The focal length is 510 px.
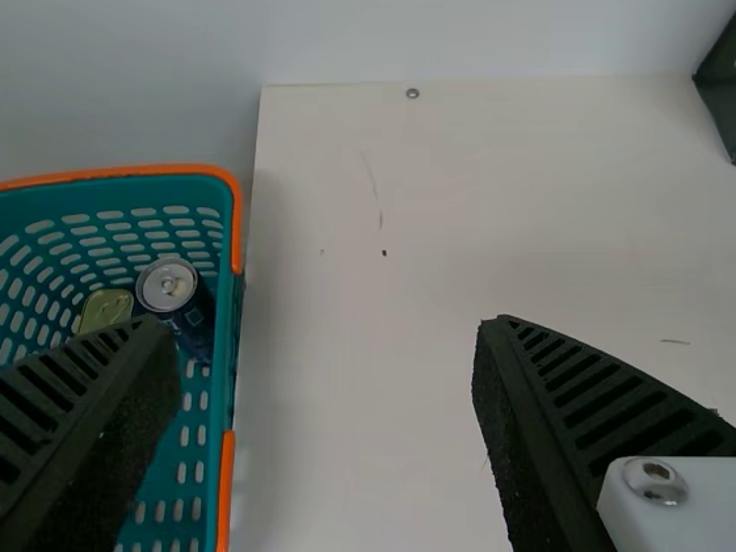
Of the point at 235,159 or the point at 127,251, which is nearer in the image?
the point at 127,251

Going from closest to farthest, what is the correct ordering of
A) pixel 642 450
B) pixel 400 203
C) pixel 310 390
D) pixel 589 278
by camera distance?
pixel 642 450 → pixel 310 390 → pixel 589 278 → pixel 400 203

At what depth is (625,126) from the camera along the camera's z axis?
0.54 meters

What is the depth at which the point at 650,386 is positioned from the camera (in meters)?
0.09

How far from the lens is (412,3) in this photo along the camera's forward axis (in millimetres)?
501

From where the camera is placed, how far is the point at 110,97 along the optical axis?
58.2cm

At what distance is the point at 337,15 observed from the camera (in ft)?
1.67

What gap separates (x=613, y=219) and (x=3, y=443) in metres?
0.51

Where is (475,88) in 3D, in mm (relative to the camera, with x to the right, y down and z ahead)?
(120, -209, 572)

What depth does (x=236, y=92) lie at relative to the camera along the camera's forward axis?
583mm

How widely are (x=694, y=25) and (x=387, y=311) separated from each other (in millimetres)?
439

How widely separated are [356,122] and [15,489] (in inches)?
20.58

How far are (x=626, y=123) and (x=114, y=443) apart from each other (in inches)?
23.23

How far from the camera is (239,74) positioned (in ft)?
1.85

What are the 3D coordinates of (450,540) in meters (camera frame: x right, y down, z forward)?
(0.059, 0.191, 0.364)

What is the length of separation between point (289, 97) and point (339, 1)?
0.12 metres

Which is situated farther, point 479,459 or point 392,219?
point 392,219

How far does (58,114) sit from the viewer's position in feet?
1.97

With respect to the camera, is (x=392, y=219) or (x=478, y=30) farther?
(x=478, y=30)

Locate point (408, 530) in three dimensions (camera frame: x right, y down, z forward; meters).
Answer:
(0.030, 0.185, 0.367)

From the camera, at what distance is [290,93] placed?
574 mm

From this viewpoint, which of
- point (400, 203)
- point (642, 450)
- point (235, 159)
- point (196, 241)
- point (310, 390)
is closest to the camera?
point (642, 450)

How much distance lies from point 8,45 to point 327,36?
330 mm
